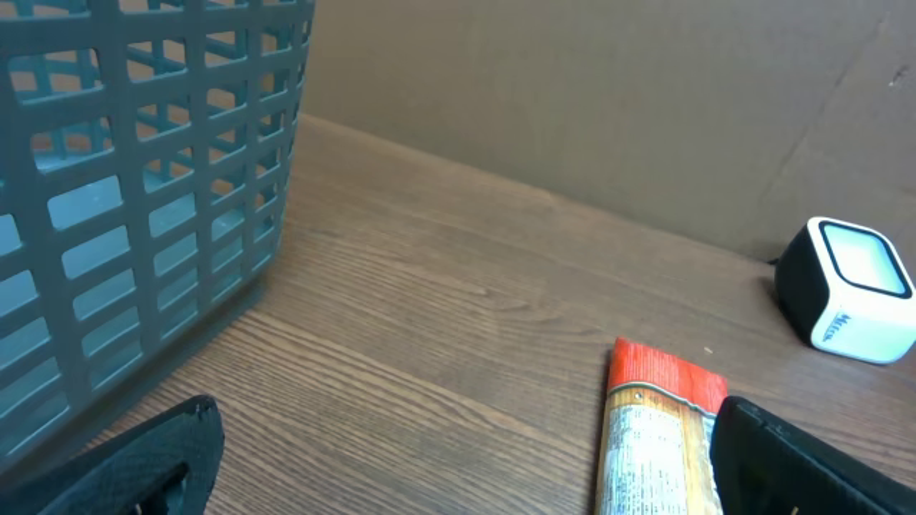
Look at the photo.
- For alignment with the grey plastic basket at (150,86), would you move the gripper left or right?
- The grey plastic basket at (150,86)? left.
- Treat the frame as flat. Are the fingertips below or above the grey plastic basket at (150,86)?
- In the frame, the fingertips are below the grey plastic basket at (150,86).
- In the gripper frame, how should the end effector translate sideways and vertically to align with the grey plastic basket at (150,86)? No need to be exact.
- You'd move 11 cm to the left and 5 cm up.
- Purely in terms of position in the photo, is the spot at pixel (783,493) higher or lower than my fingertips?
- In the photo, the spot at pixel (783,493) appears lower than the fingertips.
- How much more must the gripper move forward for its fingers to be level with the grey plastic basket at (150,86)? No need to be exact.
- The grey plastic basket at (150,86): 11 cm.
